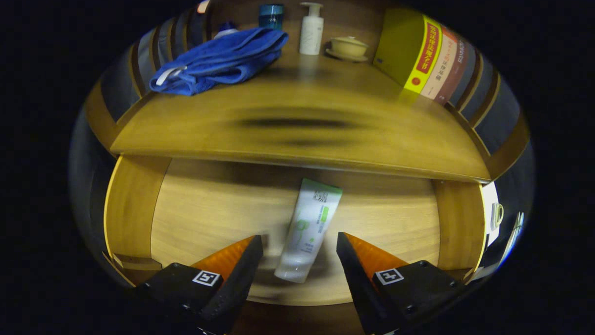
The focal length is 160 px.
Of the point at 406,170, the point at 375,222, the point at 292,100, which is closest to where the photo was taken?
the point at 406,170

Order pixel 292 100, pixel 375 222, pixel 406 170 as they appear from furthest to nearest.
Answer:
pixel 375 222 → pixel 292 100 → pixel 406 170

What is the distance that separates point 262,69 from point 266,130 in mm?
151

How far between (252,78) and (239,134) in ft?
0.378

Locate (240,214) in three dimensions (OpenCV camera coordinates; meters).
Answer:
(-0.074, 0.069, 0.191)

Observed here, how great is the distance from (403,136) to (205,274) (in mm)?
182

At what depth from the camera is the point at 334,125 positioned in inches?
4.50

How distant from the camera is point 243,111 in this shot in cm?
12.1

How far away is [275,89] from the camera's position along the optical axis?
0.145 meters

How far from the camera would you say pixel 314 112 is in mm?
123

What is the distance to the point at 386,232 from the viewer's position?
17.9cm

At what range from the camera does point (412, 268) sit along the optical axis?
0.055m

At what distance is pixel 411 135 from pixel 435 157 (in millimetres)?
32

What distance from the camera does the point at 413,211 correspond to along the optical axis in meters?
0.189

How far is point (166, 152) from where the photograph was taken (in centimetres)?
10.1

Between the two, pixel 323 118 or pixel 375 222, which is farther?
pixel 375 222

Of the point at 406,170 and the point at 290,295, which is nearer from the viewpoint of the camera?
the point at 406,170

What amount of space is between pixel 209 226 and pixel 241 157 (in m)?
0.149

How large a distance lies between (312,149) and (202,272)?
11.0 centimetres

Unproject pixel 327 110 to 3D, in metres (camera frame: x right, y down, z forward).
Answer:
(0.025, -0.055, 0.125)

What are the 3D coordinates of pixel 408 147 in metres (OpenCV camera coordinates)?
(0.089, -0.020, 0.106)

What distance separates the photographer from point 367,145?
10.4 centimetres

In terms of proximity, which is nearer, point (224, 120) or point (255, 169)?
point (224, 120)
